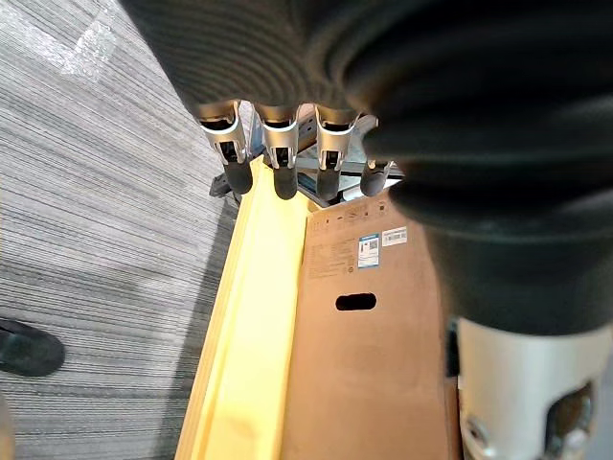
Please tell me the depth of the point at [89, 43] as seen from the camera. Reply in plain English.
Looks like 562 millimeters.
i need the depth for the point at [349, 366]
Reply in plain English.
Somewhere near 460 millimeters.
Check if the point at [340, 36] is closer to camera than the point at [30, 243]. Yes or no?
yes
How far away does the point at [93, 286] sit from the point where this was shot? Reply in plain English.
It's about 500 millimeters away.
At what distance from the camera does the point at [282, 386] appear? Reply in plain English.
518 millimeters.
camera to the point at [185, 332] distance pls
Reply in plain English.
Close to 601 millimeters.
